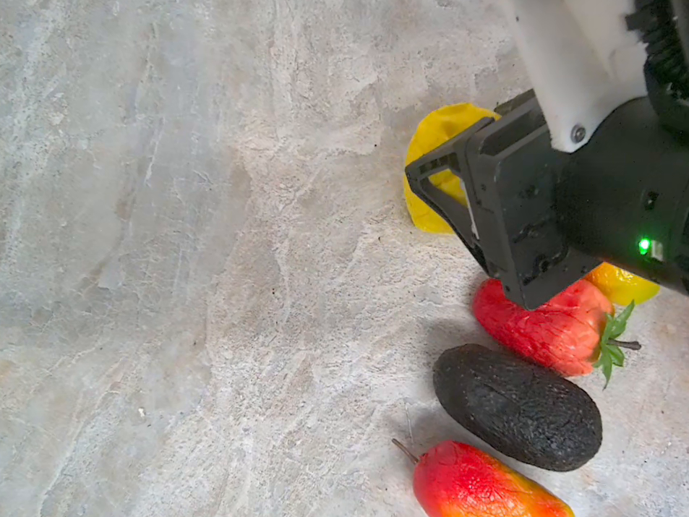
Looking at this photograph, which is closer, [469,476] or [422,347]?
[469,476]

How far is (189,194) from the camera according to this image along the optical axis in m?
0.311

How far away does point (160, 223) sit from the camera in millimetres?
305

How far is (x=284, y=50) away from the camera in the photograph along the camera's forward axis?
1.118 feet

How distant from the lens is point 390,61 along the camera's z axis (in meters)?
0.342

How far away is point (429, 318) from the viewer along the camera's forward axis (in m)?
0.296

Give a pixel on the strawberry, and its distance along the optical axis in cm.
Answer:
(549, 330), 27.9 cm

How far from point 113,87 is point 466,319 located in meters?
0.269

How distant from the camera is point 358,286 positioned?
0.979ft

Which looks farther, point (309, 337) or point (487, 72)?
point (487, 72)

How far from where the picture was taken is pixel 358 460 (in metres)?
0.272

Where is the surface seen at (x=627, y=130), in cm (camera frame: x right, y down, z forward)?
(8.4, -3.5, 14.4)

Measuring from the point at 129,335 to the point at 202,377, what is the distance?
4.9 centimetres

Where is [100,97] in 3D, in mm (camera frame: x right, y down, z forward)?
(-160, -98, 327)

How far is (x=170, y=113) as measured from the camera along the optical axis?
326 mm

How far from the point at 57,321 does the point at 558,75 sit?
28.6cm

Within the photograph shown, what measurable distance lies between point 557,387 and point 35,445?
0.292m

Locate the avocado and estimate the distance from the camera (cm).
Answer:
(517,409), 26.2 cm
